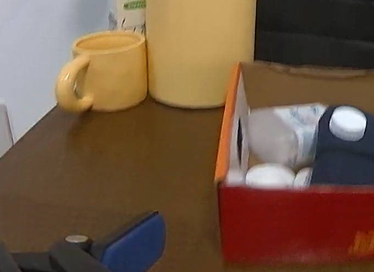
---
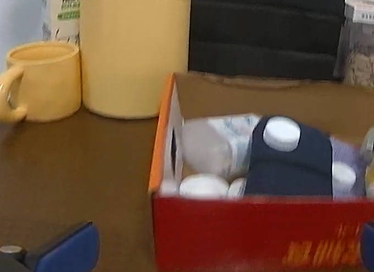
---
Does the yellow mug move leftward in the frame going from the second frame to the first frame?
no
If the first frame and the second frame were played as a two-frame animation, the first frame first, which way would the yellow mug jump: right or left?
left
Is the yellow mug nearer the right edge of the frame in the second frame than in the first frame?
no
